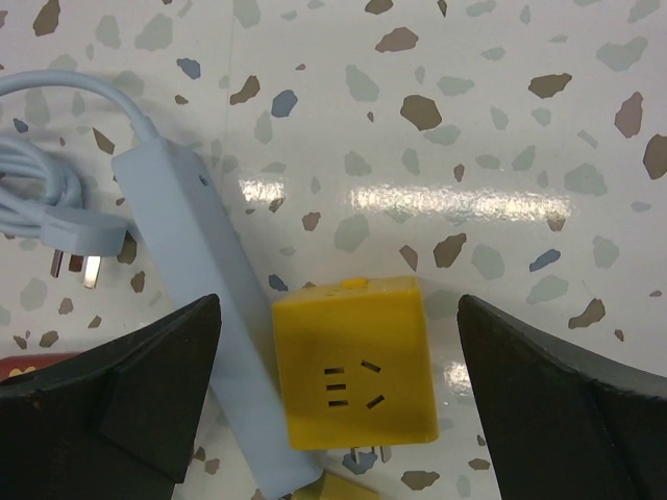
The gripper is over the plug at x=91, y=234 and must go to the yellow cube adapter at x=350, y=338. Which way across the image should it move, right or left? Answer in JSON.
=> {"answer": "right"}
When a scanner sweeps this picture from top to bottom, does it reach the yellow cube adapter at x=350, y=338 later than the plug at x=91, y=234? Answer in JSON.
=> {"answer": "yes"}
If this photo were printed on clear film and viewed from the front, would the plug at x=91, y=234 be on the left or right of the yellow cube adapter at x=350, y=338? Answer in JSON.
=> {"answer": "left"}
